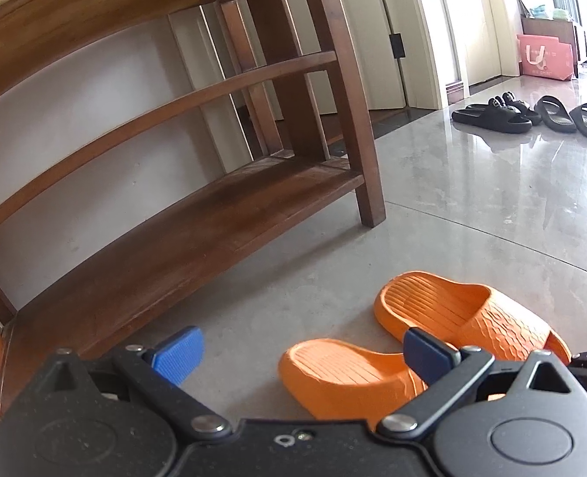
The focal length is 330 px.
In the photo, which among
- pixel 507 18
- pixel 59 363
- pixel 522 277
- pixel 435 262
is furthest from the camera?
pixel 507 18

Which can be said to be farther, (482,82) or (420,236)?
(482,82)

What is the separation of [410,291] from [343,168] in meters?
0.238

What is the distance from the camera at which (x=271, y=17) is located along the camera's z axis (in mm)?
442

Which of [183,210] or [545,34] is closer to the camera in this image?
[183,210]

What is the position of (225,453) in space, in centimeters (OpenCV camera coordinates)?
(-1.3, 4.0, 5.0)

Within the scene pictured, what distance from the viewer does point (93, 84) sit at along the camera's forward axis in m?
0.453

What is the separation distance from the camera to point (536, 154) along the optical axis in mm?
592

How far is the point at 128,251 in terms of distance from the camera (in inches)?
19.01

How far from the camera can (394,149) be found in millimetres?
797

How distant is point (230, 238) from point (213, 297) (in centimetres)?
12.1

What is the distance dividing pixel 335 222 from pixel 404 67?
85.3 centimetres

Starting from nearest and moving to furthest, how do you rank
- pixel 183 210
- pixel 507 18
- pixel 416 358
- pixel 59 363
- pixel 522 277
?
pixel 59 363 → pixel 416 358 → pixel 522 277 → pixel 183 210 → pixel 507 18

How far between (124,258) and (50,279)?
0.205m

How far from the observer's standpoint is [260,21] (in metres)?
0.464

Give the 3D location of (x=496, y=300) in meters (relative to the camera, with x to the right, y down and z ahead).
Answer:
(0.187, 0.056, 0.254)

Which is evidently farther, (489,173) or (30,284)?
(489,173)

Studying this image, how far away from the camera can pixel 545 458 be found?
0.119 feet

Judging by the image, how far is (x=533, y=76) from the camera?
1.412m

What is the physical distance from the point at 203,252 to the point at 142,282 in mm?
91

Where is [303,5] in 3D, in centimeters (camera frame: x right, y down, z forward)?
(2.9, -93.7, 106.1)

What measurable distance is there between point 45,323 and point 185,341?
434 mm

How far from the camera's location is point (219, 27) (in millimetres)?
544
